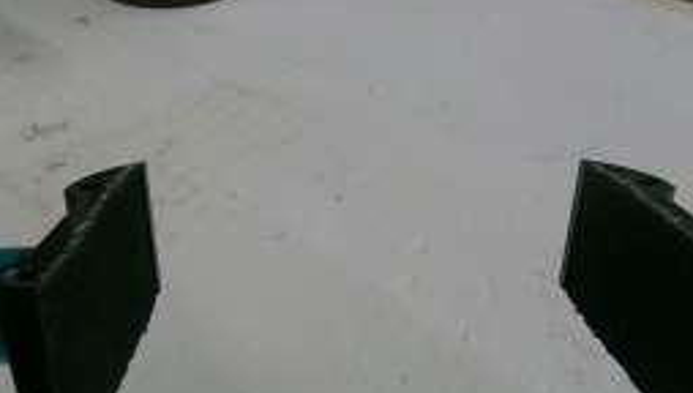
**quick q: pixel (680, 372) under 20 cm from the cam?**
yep

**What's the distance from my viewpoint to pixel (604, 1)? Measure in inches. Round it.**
16 in

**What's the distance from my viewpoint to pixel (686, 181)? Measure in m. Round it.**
0.27 m

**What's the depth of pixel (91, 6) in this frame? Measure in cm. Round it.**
38 cm

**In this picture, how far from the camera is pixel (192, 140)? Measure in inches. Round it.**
11 in

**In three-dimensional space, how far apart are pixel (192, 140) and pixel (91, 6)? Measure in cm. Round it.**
16 cm

